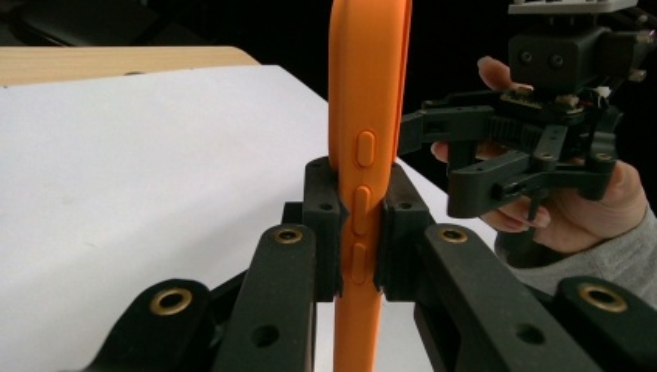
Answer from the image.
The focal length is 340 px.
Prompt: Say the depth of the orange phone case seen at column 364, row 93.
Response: approx. 6.3 cm

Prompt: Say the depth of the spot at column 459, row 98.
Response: approx. 23.0 cm

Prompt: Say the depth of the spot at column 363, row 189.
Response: approx. 7.0 cm

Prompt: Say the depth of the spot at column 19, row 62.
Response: approx. 35.4 cm

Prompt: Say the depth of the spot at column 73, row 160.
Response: approx. 27.6 cm

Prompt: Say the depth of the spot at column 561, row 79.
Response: approx. 18.3 cm

